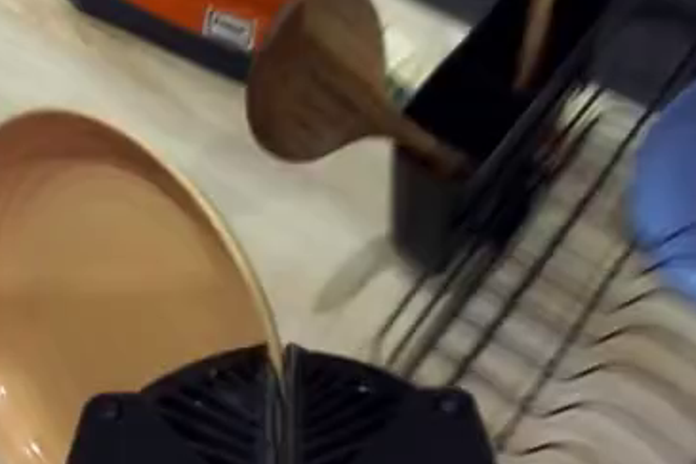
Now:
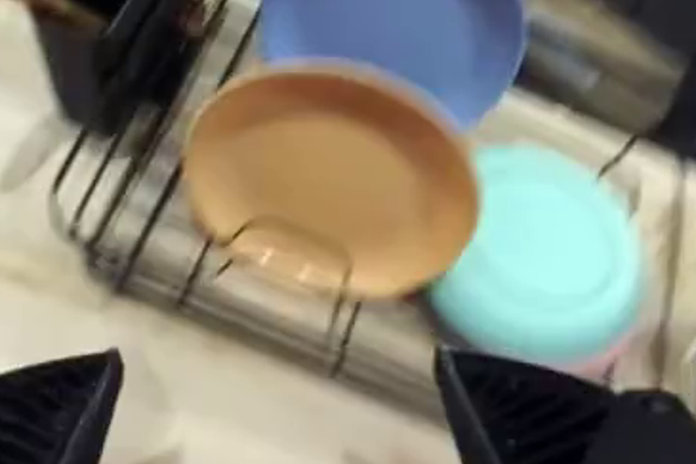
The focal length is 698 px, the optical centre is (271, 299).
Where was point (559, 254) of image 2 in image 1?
out of view
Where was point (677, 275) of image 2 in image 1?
out of view
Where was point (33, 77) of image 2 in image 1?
[370, 197]
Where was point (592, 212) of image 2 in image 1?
out of view
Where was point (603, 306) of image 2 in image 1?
out of view
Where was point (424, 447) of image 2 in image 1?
out of view
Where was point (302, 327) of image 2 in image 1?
out of view
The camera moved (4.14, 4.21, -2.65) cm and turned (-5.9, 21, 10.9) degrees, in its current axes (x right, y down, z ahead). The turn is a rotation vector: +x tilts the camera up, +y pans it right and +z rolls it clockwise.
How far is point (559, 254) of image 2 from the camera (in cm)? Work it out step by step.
Match in image 1: out of view, so can't triangulate
Estimated depth ≈ 46.6 cm
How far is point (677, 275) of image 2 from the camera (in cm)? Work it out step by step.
Match in image 1: out of view, so can't triangulate
Estimated depth ≈ 57.0 cm
